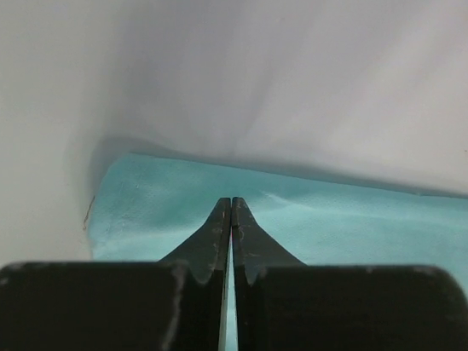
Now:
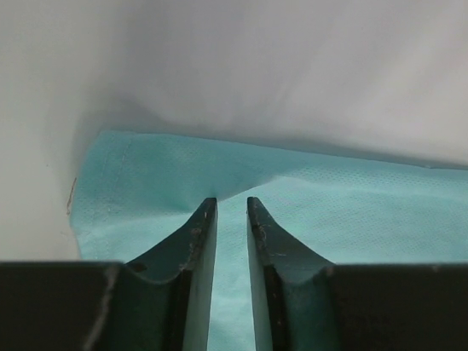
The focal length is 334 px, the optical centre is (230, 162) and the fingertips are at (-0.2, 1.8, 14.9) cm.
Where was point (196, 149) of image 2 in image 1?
[204, 173]
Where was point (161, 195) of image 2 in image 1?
[170, 213]
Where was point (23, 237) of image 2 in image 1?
[41, 248]
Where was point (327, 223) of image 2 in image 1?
[326, 243]
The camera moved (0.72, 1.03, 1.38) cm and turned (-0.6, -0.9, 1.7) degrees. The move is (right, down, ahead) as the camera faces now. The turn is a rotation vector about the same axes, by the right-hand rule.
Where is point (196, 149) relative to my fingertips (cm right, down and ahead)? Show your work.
Same point in image 1: (204, 173)
Lens distortion: small
With the camera's turn undone = (204, 173) rotated by (0.6, 0.9, -1.7) degrees = (210, 170)
Shift in y = 170 - 149 = 21 px
Pixels from centre = 170 - 162 = 8 px
Depth = (focal length × move down - pixels from centre × move ahead) / shift = (334 × 1.03 - 8 × 1.38) / 21 = (344.02 - 11.04) / 21 = 332.98 / 21 = 15.9 cm
Right of the camera = (x - centre x) × depth / focal length = (196 - 230) × 15.9 / 334 = -1.6 cm
Down from the camera = (y - centre y) × depth / focal length = (149 - 162) × 15.9 / 334 = -0.6 cm
From the fingertips = (right, down, depth) - fingertips = (-1.6, -0.6, 15.9) - (-0.2, 1.8, 14.9) = (-1.4, -2.4, 1.0) cm
Between the fingers? no
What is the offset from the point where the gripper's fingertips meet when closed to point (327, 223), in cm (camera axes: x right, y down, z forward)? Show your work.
Same point in image 1: (326, 243)
Lens distortion: small
With the camera's turn undone = (326, 243) rotated by (0.6, 0.9, -1.7) degrees = (334, 237)
Shift in y = 237 - 223 = 14 px
Pixels from centre = 237 - 162 = 75 px
Depth = (focal length × move down - pixels from centre × move ahead) / shift = (334 × 1.03 - 75 × 1.38) / 14 = (344.02 - 103.5) / 14 = 240.52 / 14 = 17.2 cm
Right of the camera = (x - centre x) × depth / focal length = (327 - 230) × 17.2 / 334 = 5.0 cm
Down from the camera = (y - centre y) × depth / focal length = (223 - 162) × 17.2 / 334 = 3.1 cm
From the fingertips = (right, down, depth) - fingertips = (5.0, 3.1, 17.2) - (-0.2, 1.8, 14.9) = (5.2, 1.3, 2.3) cm
Between the fingers? no
